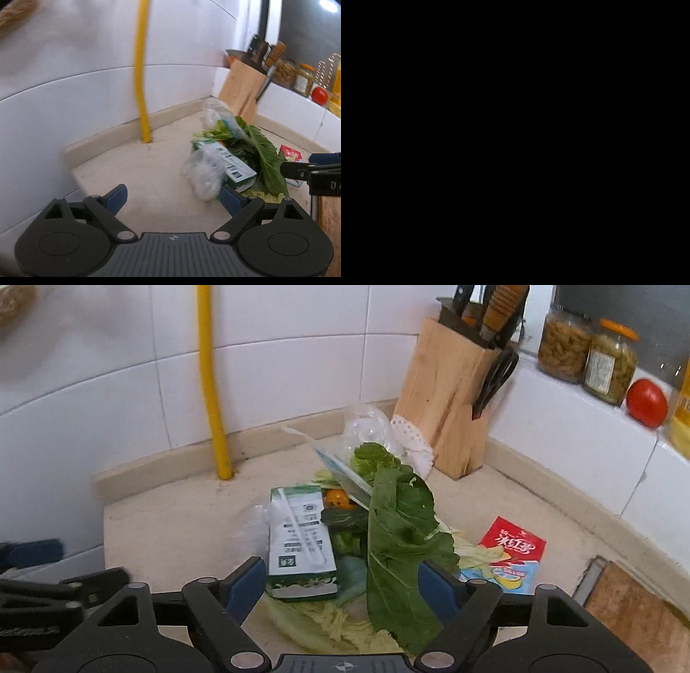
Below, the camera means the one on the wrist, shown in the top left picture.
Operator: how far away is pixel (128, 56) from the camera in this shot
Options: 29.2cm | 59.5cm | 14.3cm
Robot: 29.2cm
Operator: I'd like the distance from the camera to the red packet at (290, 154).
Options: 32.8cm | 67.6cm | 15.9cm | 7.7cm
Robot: 32.8cm
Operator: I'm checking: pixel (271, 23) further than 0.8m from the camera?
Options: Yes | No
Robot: No
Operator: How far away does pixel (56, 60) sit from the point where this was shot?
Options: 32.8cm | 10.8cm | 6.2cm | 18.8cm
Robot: 18.8cm
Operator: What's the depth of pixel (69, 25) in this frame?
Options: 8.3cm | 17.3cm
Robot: 17.3cm
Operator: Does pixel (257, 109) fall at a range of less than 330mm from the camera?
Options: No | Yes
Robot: No
